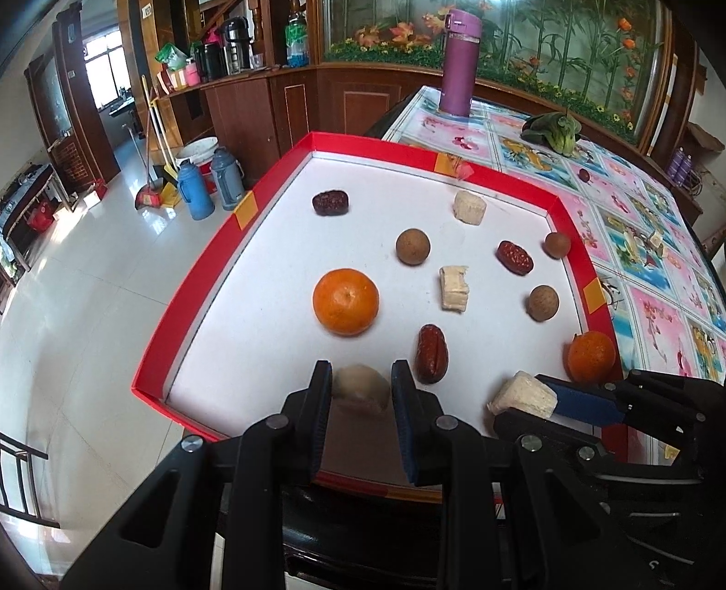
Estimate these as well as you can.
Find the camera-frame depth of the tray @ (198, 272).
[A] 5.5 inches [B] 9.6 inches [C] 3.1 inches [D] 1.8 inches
A
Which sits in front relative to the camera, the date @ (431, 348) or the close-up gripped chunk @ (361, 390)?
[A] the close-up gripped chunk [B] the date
A
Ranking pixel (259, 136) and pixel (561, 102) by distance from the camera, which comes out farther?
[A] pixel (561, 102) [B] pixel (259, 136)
B
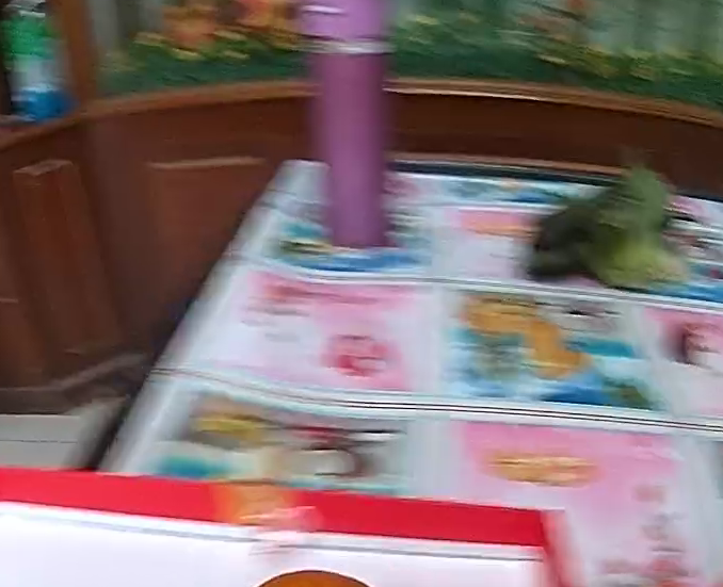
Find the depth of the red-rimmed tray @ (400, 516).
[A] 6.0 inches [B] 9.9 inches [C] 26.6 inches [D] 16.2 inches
B
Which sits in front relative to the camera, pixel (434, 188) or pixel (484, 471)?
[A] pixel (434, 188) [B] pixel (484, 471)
B
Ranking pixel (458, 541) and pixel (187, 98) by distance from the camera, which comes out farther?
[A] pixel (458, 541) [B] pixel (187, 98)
B
